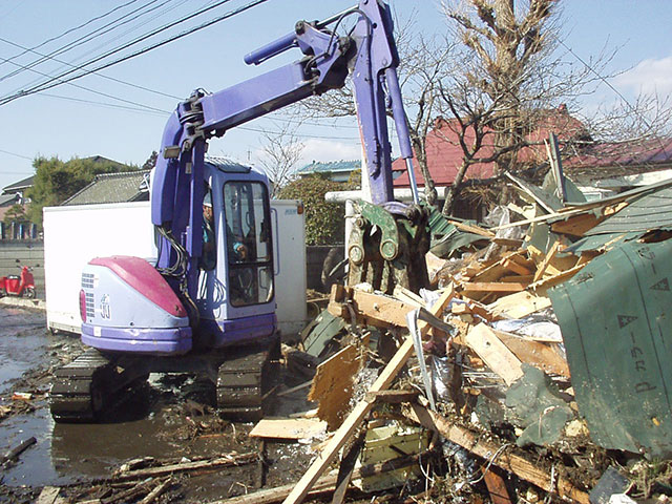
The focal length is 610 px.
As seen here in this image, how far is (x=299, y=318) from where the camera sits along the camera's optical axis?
10328 mm

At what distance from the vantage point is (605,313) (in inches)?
144

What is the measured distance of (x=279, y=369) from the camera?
8.05 meters

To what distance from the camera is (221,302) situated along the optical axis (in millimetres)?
6770

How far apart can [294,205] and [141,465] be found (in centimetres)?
578

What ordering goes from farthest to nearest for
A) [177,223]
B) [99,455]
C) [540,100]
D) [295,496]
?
[540,100]
[177,223]
[99,455]
[295,496]

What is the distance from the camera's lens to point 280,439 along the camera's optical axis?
19.4ft

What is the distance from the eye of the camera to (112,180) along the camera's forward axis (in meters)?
23.9

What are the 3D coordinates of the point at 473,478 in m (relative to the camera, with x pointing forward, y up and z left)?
(4.14, -1.54, -0.93)

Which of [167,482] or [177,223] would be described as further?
[177,223]

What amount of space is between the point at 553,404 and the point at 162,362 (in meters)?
4.55

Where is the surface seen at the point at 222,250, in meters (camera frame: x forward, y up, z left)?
(6.73, 0.02, 1.26)

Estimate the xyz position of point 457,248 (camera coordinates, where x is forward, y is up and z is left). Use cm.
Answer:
(963, 6, -191)

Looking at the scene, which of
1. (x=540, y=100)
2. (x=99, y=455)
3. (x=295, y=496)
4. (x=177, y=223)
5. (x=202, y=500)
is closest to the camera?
(x=295, y=496)

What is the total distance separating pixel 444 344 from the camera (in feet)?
15.3

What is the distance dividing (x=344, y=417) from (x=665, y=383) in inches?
94.2

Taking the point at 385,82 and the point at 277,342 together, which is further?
the point at 277,342

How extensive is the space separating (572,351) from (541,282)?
2.12 meters

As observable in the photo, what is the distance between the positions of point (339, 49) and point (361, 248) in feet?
6.54

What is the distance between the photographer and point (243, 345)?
7.09 metres

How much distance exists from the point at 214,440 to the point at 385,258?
263 centimetres

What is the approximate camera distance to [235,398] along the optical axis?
20.5ft

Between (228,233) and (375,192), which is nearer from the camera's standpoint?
(375,192)
